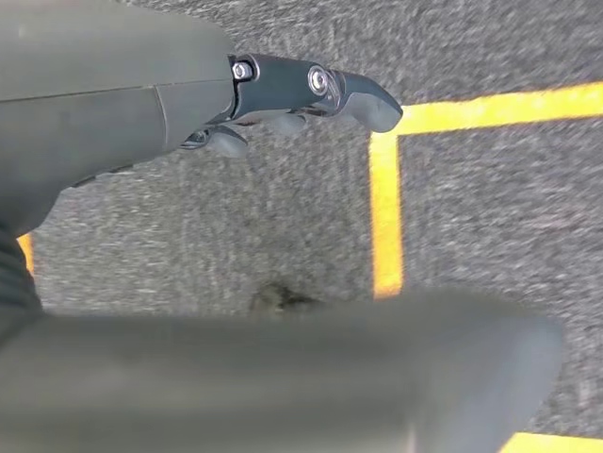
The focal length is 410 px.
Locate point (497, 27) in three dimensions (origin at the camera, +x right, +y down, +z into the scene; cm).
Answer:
(18.1, -18.3, 37.1)

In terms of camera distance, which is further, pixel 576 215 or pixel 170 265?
pixel 170 265

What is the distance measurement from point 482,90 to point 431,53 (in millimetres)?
61

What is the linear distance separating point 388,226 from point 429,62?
0.551 ft

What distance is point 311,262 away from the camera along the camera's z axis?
47.7cm

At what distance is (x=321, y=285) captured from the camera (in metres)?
0.476

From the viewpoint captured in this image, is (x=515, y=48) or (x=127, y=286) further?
(x=127, y=286)

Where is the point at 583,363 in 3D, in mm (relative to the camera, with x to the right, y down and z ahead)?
(270, 132, 389)

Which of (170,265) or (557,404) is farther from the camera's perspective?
(170,265)

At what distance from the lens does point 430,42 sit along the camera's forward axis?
1.291 ft

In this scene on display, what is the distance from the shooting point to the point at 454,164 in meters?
0.404

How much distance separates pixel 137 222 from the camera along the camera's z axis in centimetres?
56.9

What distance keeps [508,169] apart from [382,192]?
0.402ft

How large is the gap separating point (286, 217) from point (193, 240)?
14.0 cm

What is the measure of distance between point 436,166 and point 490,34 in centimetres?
12.9

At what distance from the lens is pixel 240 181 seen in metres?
0.495

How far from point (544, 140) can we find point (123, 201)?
51.6 cm

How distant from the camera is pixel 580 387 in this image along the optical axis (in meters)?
0.393

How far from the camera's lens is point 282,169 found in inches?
18.61

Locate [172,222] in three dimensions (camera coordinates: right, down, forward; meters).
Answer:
(-0.173, -0.006, 0.545)

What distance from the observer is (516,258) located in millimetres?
396
